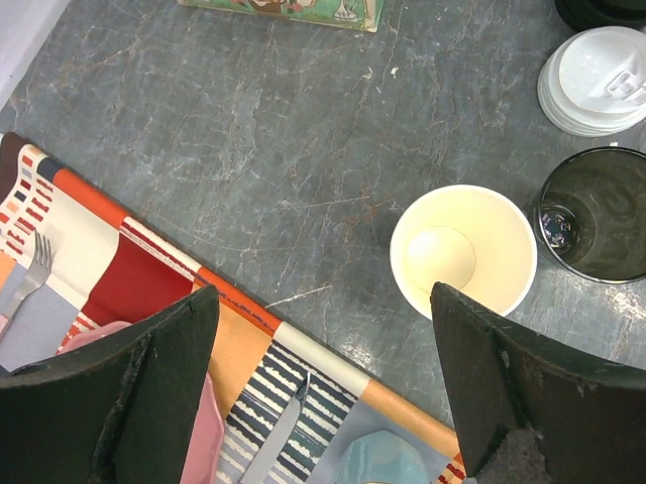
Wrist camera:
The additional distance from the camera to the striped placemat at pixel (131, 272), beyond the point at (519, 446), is 0.307 metres.
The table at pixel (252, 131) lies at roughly 0.387 metres from the camera.
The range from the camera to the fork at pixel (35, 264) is 0.406 metres.
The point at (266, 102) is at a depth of 0.388 metres.
